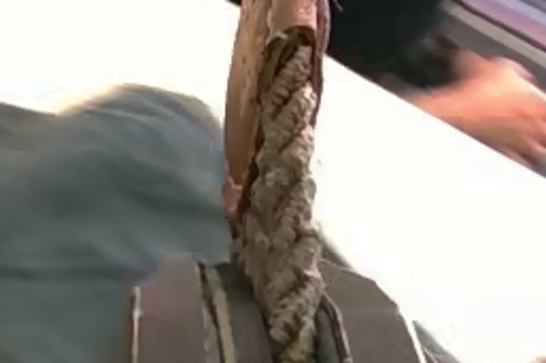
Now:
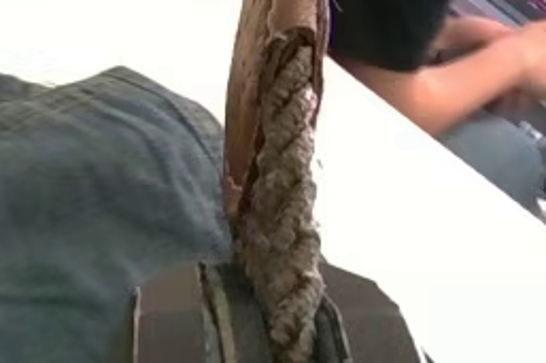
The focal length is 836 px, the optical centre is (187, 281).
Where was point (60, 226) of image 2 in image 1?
[94, 216]
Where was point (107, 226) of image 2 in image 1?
[134, 212]
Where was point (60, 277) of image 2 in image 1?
[98, 257]
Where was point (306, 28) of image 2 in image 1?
on the gripper
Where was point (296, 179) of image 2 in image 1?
on the gripper
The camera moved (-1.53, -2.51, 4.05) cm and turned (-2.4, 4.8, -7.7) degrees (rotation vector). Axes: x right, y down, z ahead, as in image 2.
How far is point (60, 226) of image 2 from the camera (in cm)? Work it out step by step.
In image 1: (94, 216)
Lens distortion: small
Corrected for the turn = (94, 216) rotated by (2.4, -4.8, 7.7) degrees = (34, 163)
Shift in y = 163 − 226 = -63 px
Pixels from centre = 163 − 281 = -118 px
Depth = (focal length × move down − pixels from centre × move ahead) ÷ shift = (836 × (-2.51) − (-118) × 4.05) ÷ (-63) = (-2098.36 − (-477.9)) ÷ (-63) = -1620.46 ÷ (-63) = 25.7 cm
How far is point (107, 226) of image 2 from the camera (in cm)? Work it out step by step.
In image 1: (134, 212)
Lens distortion: small
Corrected for the turn = (134, 212) rotated by (2.4, -4.8, 7.7) degrees = (75, 165)
Shift in y = 165 − 226 = -61 px
Pixels from centre = 165 − 281 = -116 px
Depth = (focal length × move down − pixels from centre × move ahead) ÷ shift = (836 × (-2.51) − (-116) × 4.05) ÷ (-61) = (-2098.36 − (-469.8)) ÷ (-61) = -1628.56 ÷ (-61) = 26.7 cm
